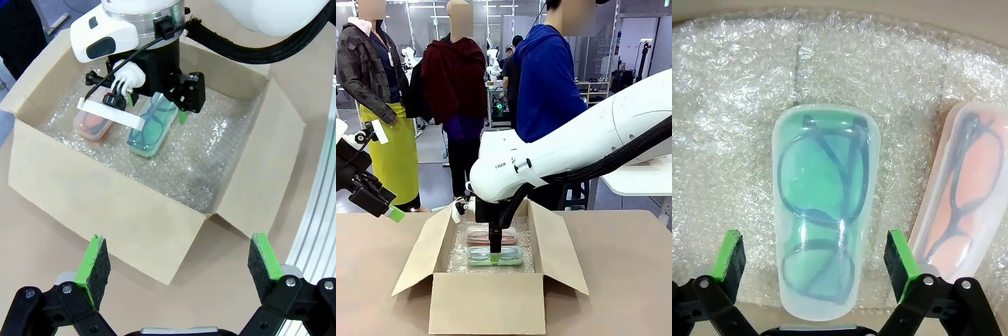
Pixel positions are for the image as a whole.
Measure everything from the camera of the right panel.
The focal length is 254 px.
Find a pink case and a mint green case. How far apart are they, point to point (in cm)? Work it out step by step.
Pink case: at (971, 189), depth ≈ 15.2 cm
Mint green case: at (822, 209), depth ≈ 14.8 cm
Difference in the image plane ≈ 10.0 cm
Depth difference = 15.2 - 14.8 = 0.4 cm
Distance = √(difference in the image plane² + depth difference²) = √(10.0² + 0.4²) = 10.0 cm
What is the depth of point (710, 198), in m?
0.172
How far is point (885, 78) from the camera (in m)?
0.143
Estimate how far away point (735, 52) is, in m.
0.134
